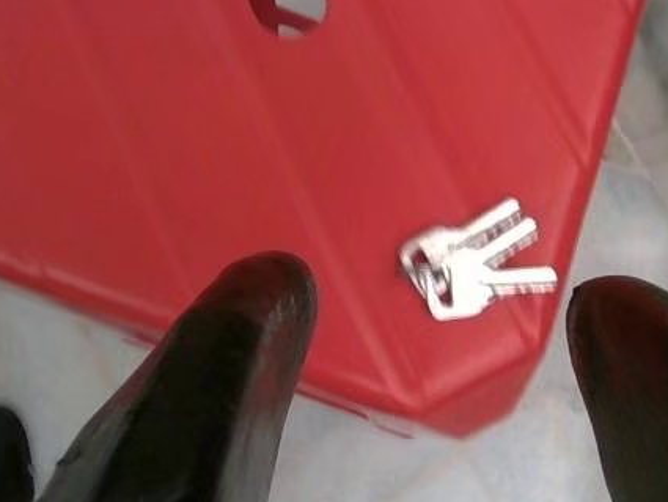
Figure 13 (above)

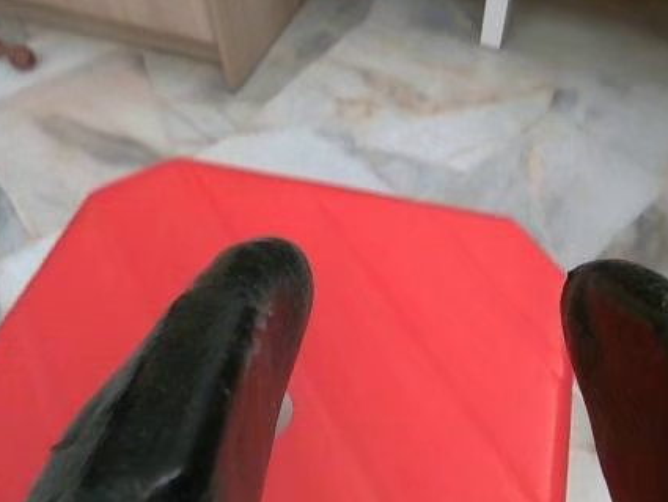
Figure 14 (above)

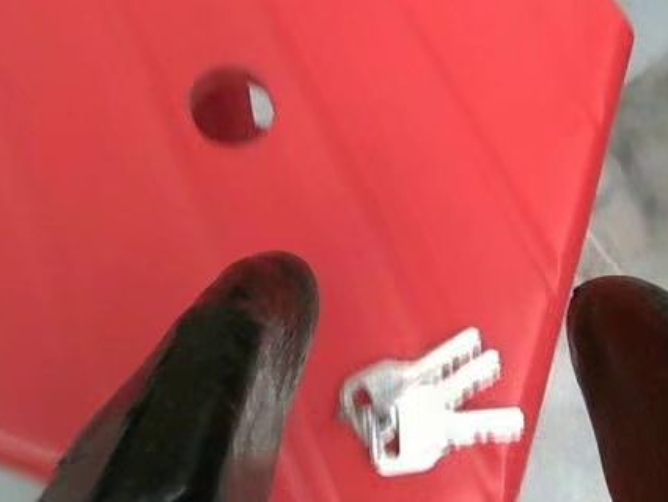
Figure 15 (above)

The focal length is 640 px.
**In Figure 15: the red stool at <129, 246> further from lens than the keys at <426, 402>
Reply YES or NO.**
YES.

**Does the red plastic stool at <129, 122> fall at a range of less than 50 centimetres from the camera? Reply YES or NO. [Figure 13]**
YES.

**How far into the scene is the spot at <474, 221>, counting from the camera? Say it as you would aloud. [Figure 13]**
Twenty-two centimetres.

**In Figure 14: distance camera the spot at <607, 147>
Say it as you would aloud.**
Ninety-two centimetres.

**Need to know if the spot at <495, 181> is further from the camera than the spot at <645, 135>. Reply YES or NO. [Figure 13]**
NO.

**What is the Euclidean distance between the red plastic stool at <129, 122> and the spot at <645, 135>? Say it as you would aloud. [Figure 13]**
Sixty-one centimetres.

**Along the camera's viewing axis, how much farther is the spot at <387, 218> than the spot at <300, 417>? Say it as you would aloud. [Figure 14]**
Seven centimetres.

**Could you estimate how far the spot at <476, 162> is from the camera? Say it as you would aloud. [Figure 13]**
Twenty-three centimetres.

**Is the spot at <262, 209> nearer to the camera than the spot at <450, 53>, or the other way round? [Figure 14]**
The spot at <262, 209>.

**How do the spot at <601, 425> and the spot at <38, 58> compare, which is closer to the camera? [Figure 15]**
The spot at <601, 425>.

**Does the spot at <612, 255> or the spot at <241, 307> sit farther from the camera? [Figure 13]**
The spot at <612, 255>.

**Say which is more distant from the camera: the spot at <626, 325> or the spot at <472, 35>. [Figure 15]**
The spot at <472, 35>.

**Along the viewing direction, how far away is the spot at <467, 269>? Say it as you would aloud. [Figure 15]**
Twenty-one centimetres.

